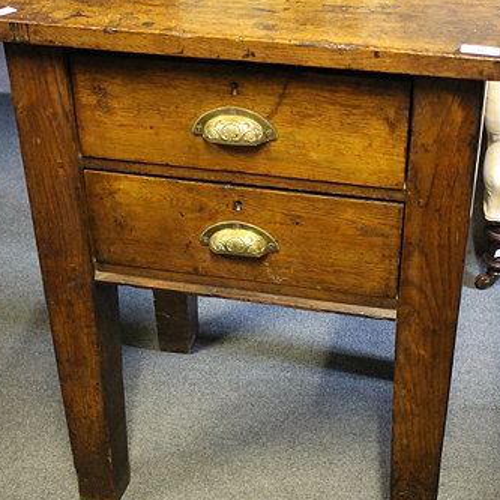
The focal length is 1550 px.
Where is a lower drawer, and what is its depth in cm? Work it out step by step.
Location: (243, 212)
Endpoints: (90, 215), (397, 257)
Apparent size = √((397 - 90)² + (257 - 215)²) = 310 px
Real size ≈ 39.0 cm
Depth = focal length · real size / apparent size = 1550 · 39.0 / 310 = 195.0 cm
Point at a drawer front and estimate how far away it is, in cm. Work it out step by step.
Location: (274, 93)
Endpoints: (75, 99), (406, 135)
Apparent size = √((406 - 75)² + (135 - 99)²) = 333 px
Real size ≈ 40.2 cm
Depth = focal length · real size / apparent size = 1550 · 40.2 / 333 = 187.1 cm
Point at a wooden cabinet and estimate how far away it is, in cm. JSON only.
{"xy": [302, 185], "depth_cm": 190.3}
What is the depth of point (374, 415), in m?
2.475
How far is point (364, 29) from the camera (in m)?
1.831
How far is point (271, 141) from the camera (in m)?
1.885
